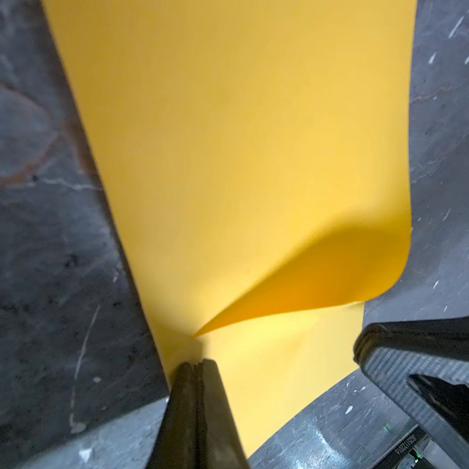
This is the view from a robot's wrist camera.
**Shift needed to aim at the yellow paper at 238,63, excluding any forward motion, in centimeters? No need to be exact.**
right by 1 cm / up by 8 cm

**How far must the end effector move forward until its tips are level with the yellow paper at 238,63, in centimeters? No need to be exact.**
1 cm

